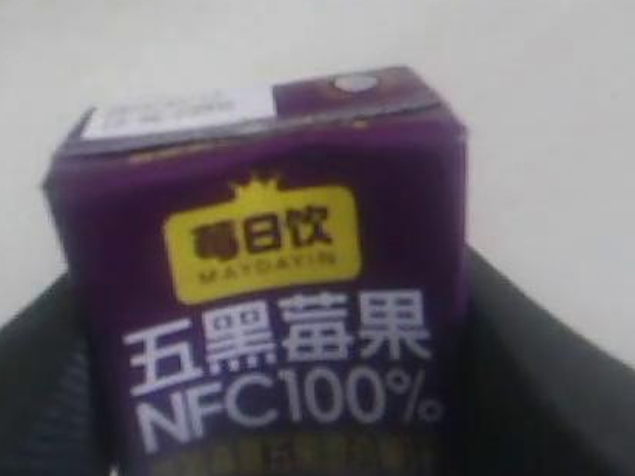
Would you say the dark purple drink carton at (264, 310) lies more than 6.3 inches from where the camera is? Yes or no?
no
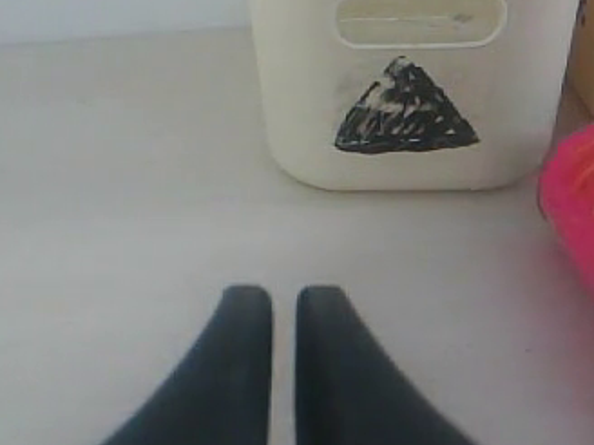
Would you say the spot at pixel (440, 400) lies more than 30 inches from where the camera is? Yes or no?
no
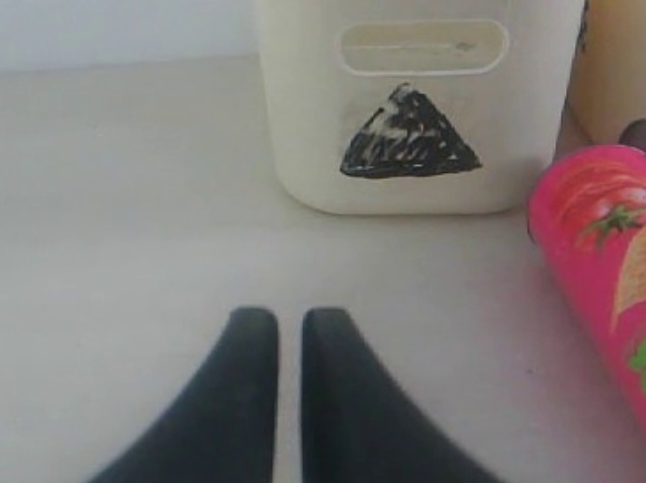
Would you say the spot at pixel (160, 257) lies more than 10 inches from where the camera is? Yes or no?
yes
